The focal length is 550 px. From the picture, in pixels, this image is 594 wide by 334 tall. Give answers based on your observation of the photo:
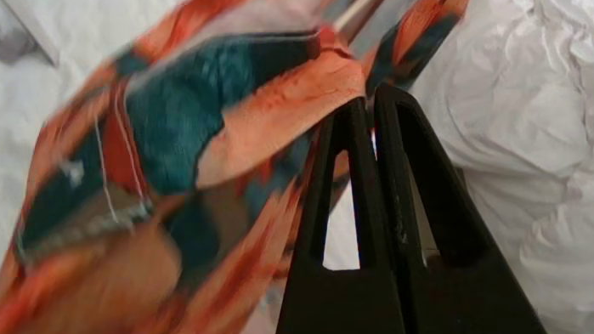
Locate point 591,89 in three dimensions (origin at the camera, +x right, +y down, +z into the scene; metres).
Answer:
(0.631, -0.165, 1.141)

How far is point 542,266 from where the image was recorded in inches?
43.66

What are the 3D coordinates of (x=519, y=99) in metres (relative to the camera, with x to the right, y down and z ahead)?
(0.499, -0.151, 1.205)

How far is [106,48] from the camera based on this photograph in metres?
0.83

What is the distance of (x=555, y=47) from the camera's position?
1201 mm

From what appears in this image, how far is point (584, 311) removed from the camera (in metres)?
1.06

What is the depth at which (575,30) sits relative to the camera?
1251 millimetres

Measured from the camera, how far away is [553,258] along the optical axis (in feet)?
3.56

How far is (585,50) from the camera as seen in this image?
3.935 ft

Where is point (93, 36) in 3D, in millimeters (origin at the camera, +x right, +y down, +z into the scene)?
(-307, -197, 832)

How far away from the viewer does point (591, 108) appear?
112.8 centimetres

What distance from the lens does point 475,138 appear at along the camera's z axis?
128.1 cm
